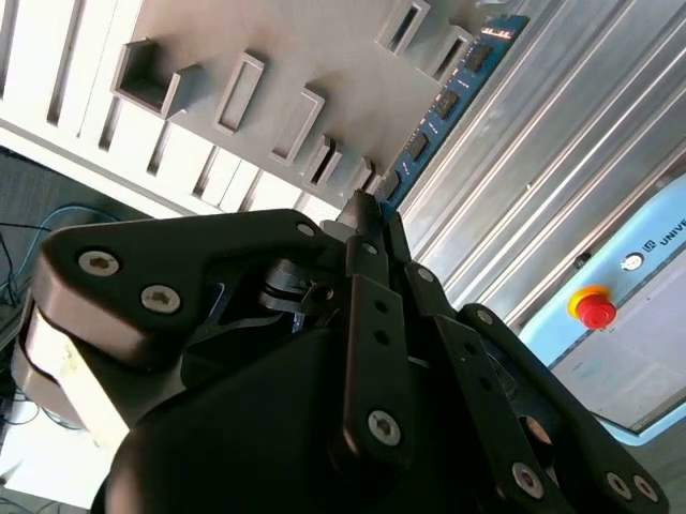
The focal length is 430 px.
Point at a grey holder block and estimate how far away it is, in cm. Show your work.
Location: (243, 80)
Edges: (221, 129), (254, 57)
Size in pixels = sqrt((254 - 221)^2 + (129 - 57)^2) = 79 px
Real size: about 5.6 cm
Depth = focal length * real size / size in pixels = 430 * 5.6 / 79 = 30.5 cm
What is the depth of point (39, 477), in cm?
168.5
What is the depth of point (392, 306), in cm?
9.8
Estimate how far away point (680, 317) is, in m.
0.39
